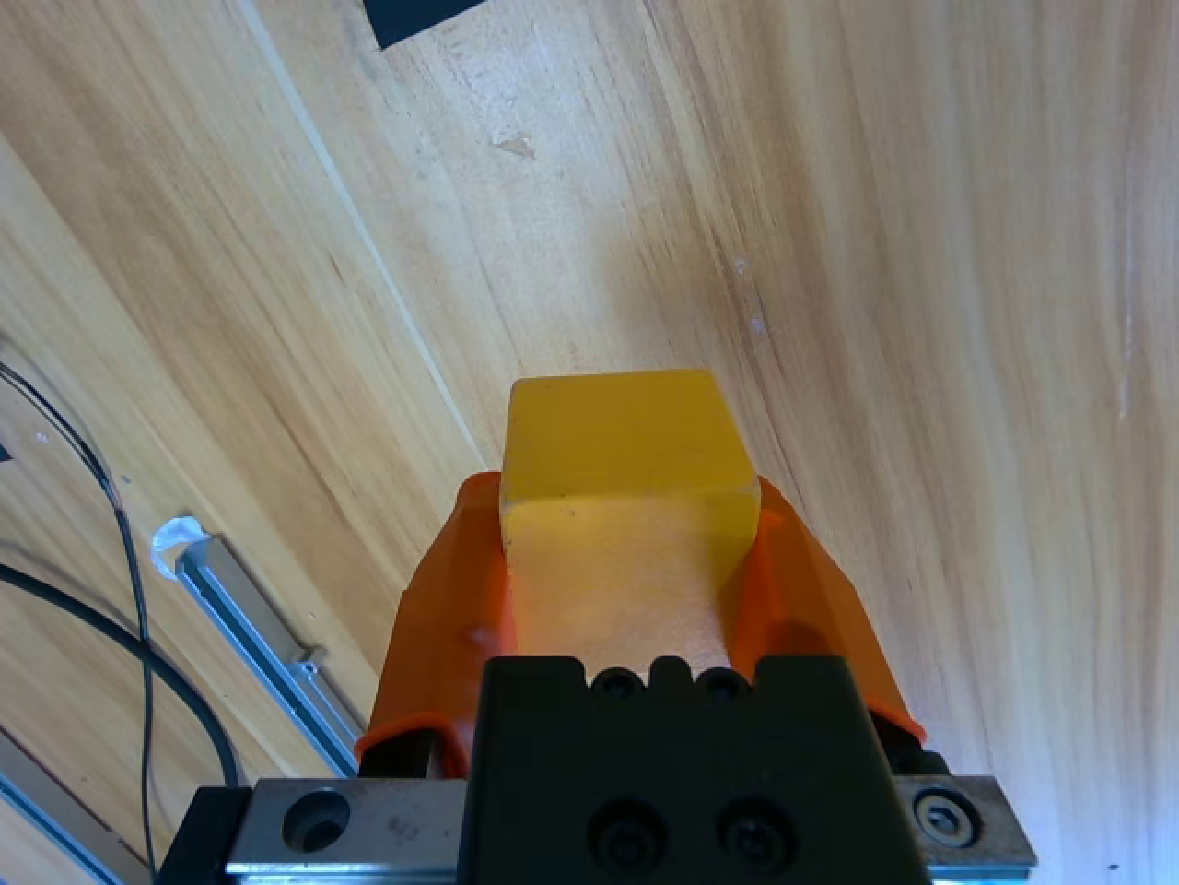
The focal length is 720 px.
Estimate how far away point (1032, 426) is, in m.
0.220
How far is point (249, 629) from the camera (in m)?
0.287
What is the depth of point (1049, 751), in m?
0.286
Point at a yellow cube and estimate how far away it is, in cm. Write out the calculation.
Position in the image: (629, 493)
Endpoints: (501, 529), (758, 516)
Span in the image = √((758 - 501)² + (529 - 516)²) = 257 px
True span ≈ 4.2 cm
Depth = focal length · true span / span in the image = 720 · 4.2 / 257 = 11.8 cm
